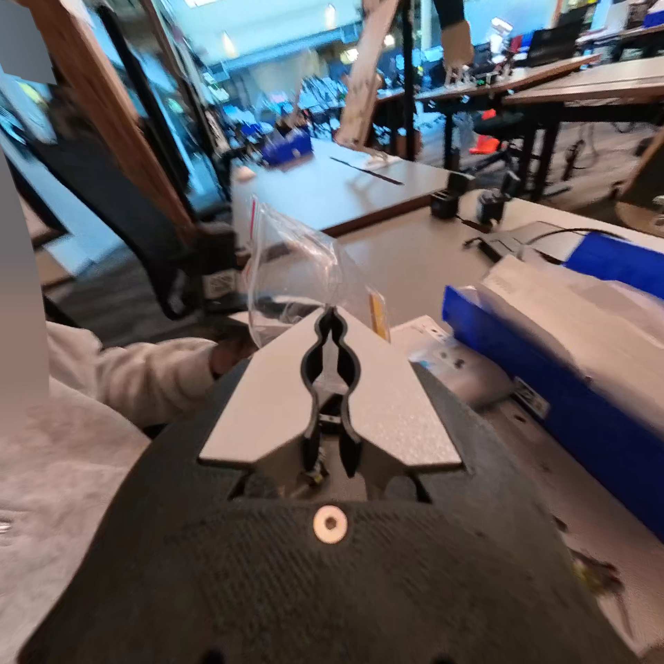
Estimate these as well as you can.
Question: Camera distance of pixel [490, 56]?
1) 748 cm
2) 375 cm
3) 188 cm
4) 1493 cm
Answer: 2

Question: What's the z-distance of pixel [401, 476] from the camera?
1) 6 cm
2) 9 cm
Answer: 1

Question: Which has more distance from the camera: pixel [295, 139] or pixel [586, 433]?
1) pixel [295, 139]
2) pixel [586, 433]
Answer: 1

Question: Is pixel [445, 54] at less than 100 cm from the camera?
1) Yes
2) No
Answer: 2

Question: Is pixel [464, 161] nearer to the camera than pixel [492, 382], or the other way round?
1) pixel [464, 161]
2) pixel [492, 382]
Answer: 2

